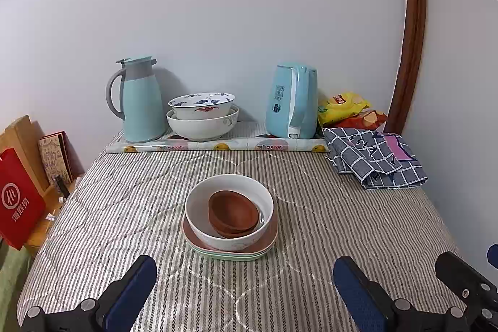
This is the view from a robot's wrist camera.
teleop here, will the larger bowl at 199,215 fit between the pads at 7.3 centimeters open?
No.
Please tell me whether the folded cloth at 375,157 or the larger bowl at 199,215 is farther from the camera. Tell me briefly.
The folded cloth, I'd say.
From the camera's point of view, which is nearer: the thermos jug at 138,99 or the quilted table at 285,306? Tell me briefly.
The nearer one is the quilted table.
